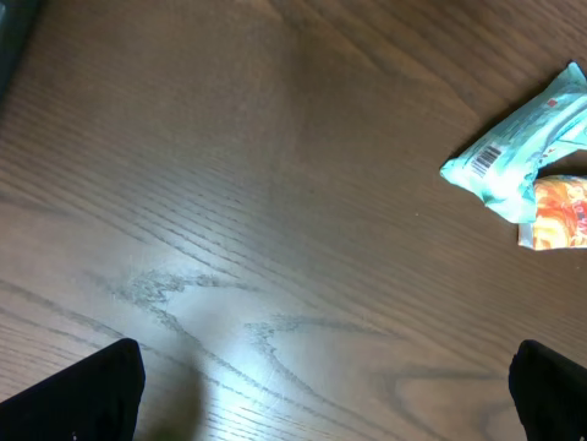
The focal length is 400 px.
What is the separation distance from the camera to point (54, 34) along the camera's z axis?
269 mm

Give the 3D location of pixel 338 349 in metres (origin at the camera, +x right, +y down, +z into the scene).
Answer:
(0.036, 0.103, 0.316)

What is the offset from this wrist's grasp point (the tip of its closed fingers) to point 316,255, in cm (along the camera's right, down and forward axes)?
(1.1, -0.8, 20.7)

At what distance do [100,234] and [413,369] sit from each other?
26.4 centimetres

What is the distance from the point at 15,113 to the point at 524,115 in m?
0.349

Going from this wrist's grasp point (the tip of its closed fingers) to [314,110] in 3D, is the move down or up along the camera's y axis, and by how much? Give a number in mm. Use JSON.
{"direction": "up", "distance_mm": 112}

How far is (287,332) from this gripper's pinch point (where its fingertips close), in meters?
0.224

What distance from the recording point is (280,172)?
0.290 meters

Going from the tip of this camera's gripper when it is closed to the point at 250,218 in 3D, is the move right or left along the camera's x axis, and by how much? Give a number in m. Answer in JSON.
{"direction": "left", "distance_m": 0.038}

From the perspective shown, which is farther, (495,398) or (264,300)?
(495,398)

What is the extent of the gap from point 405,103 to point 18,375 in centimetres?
34.9

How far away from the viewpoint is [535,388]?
80mm

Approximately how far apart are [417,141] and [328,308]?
0.473 ft

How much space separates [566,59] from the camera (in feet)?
0.928

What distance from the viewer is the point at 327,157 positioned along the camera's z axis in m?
0.289

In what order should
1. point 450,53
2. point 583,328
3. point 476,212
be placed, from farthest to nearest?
1. point 583,328
2. point 476,212
3. point 450,53

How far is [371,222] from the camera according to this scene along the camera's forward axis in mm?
299

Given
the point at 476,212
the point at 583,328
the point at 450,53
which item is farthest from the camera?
the point at 583,328

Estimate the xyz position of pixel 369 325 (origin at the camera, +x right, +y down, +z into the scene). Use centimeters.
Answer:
(6.2, 8.4, 31.4)

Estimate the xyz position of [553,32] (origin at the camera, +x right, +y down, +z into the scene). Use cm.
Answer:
(19.4, -14.1, 27.9)

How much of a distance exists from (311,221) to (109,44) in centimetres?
18.0

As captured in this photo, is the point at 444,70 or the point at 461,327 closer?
the point at 444,70

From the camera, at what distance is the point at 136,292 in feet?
0.989

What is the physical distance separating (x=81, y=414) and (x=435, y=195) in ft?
0.891

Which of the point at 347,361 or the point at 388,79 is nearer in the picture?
the point at 388,79

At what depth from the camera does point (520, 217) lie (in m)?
0.268

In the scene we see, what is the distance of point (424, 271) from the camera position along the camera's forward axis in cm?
30.8
